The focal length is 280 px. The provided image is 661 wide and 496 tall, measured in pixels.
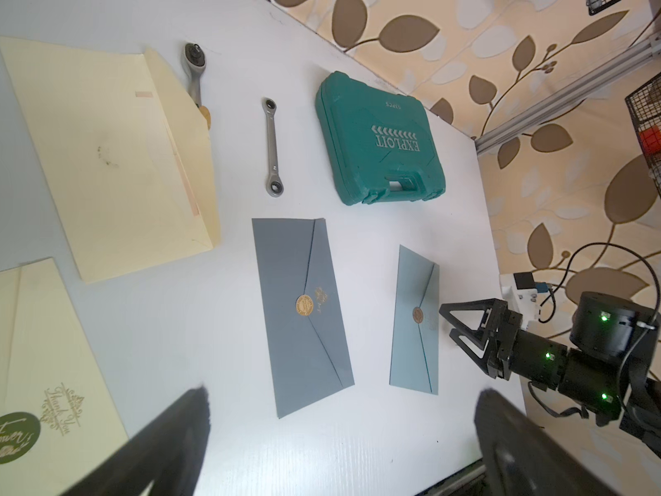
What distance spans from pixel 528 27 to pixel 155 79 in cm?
66.5

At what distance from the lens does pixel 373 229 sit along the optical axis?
1.527 ft

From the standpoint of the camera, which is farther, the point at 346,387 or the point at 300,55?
the point at 300,55

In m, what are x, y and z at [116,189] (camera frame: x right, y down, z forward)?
(-0.209, -0.054, 0.282)

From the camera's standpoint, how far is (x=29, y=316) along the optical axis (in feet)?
0.755

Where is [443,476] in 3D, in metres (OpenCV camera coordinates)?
(0.176, 0.333, 0.422)

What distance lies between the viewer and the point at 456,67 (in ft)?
1.983

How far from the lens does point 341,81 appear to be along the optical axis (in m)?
0.427

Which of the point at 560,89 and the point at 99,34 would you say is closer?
the point at 99,34

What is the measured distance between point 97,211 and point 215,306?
13.6 cm

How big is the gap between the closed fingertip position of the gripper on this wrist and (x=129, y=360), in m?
0.248

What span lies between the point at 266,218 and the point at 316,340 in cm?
16.1

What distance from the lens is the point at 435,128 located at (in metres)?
0.681

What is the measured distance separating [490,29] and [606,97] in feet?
1.134

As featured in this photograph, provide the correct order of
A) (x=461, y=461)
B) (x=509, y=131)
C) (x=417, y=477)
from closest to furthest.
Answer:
(x=417, y=477)
(x=461, y=461)
(x=509, y=131)

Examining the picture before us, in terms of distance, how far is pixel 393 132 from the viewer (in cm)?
47.4

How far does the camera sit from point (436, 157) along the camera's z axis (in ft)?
1.751

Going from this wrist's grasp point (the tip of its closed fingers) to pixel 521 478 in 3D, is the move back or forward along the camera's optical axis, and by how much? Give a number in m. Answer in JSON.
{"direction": "back", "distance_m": 0.023}

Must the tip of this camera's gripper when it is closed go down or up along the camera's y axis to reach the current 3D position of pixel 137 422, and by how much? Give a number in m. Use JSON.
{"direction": "down", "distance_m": 0.092}

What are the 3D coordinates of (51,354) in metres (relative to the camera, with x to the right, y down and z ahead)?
(-0.222, 0.079, 0.232)

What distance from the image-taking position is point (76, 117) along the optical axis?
278 mm

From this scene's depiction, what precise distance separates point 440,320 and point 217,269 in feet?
1.300

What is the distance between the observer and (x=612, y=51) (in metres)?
0.573

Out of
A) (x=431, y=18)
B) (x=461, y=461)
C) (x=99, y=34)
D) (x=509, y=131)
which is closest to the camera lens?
(x=99, y=34)

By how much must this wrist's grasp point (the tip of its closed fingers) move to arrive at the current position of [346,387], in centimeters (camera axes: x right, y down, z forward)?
(1.7, 12.3, 27.1)

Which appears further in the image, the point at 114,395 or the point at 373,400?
the point at 373,400

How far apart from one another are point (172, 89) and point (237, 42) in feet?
0.442
